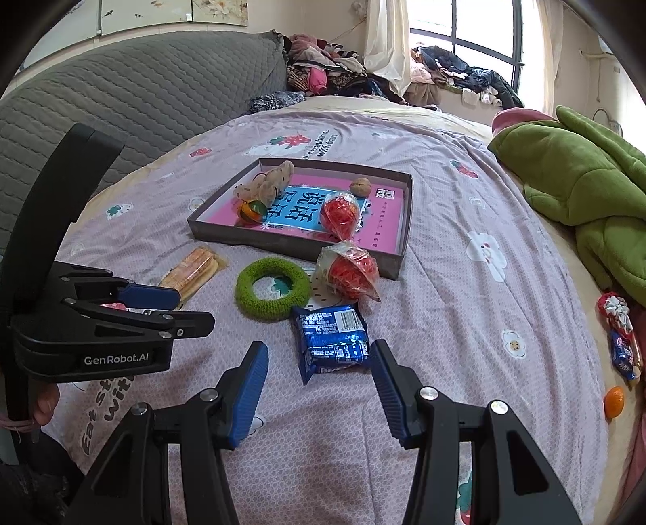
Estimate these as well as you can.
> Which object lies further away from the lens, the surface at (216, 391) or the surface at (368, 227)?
the surface at (368, 227)
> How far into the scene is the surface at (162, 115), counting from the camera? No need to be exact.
roughly 25 inches
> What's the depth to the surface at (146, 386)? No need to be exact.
roughly 7 inches
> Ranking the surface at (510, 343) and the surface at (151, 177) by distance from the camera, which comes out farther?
the surface at (151, 177)
